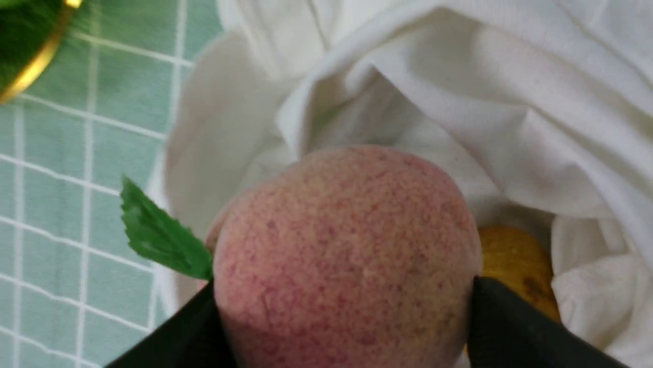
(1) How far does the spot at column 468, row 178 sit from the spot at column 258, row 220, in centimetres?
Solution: My estimate is 11.6 cm.
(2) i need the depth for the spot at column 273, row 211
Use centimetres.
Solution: I'd estimate 9.4 cm.
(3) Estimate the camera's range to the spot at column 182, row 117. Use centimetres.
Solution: I'd say 18.7 cm.
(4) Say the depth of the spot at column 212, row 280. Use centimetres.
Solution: 11.1 cm or so.
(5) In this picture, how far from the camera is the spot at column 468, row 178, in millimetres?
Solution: Roughly 187 mm from the viewpoint.
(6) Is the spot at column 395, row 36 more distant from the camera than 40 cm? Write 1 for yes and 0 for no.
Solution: 0
